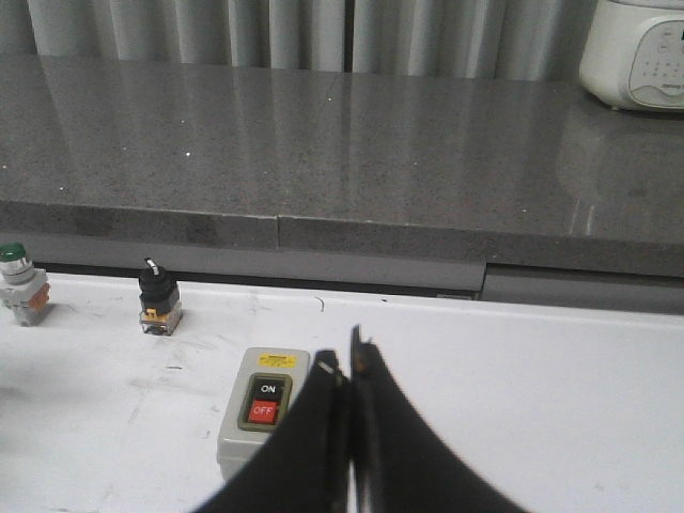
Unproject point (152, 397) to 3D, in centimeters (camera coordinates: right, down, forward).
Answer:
(-16.0, 13.2, 45.6)

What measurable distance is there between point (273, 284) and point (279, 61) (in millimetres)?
648

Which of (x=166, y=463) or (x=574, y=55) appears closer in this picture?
(x=166, y=463)

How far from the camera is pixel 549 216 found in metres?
0.558

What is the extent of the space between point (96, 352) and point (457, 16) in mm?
904

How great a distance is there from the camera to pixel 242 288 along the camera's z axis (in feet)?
1.947

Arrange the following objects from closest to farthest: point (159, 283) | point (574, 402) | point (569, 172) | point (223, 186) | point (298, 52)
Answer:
1. point (574, 402)
2. point (159, 283)
3. point (223, 186)
4. point (569, 172)
5. point (298, 52)

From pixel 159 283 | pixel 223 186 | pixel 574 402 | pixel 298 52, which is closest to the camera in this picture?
pixel 574 402

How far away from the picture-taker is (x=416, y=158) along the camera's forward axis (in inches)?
27.02

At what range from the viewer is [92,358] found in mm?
493

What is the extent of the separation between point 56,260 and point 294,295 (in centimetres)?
27.7

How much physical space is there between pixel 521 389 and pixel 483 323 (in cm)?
9.2

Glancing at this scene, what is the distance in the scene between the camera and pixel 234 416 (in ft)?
1.240

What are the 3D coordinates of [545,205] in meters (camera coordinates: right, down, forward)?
(0.227, -0.042, 0.580)

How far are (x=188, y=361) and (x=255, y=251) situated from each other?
144 mm

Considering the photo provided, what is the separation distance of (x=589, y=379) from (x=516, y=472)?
0.135m

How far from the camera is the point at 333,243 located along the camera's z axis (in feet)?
1.811

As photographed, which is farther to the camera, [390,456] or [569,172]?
[569,172]

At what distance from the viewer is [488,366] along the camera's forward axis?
0.499 meters

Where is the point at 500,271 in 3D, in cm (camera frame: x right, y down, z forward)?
(17.5, 3.0, 57.0)

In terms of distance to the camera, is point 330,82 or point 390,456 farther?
point 330,82

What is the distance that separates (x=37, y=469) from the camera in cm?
39.2

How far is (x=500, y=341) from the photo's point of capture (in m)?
0.529
